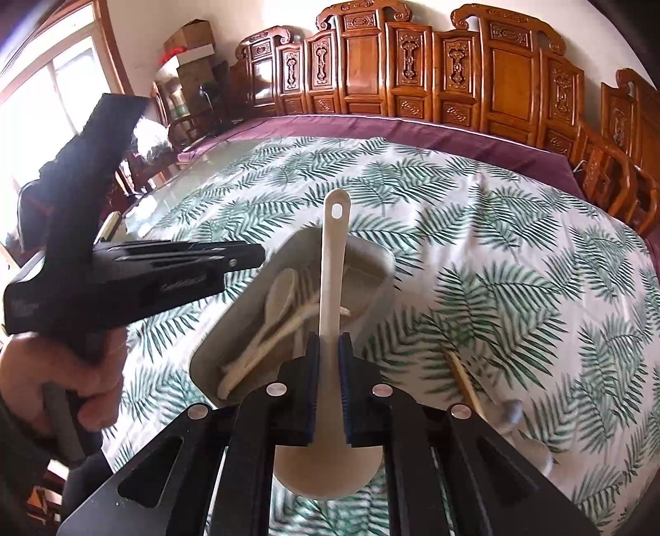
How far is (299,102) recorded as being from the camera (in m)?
1.213

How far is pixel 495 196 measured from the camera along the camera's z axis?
35.3 cm

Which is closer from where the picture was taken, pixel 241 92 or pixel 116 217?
pixel 116 217

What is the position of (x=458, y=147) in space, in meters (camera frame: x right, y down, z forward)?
(0.446, -0.450, 0.706)

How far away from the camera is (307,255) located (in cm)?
29.9

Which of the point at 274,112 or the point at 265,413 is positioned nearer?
the point at 265,413

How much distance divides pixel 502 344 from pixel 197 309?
369mm

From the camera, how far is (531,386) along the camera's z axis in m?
0.173

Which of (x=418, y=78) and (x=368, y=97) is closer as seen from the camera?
(x=418, y=78)

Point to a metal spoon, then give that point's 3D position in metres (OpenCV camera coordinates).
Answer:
(512,412), at (0.170, 0.124, 0.164)

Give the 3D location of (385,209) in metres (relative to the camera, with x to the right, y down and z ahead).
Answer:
(0.086, -0.104, 0.369)

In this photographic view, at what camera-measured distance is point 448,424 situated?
0.062 m

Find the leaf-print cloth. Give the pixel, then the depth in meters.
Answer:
(495, 248), 0.286 meters

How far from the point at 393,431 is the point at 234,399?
212 mm

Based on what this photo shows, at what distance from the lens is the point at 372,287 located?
0.280 m

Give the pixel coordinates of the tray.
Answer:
[371,289]

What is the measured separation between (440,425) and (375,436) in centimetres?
2.1

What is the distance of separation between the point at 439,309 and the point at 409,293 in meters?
0.038

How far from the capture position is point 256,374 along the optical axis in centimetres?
23.9

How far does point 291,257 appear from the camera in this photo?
285 mm

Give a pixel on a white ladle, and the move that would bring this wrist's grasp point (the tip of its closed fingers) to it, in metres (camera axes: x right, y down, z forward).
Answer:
[332, 289], offset (0.001, -0.031, -0.001)
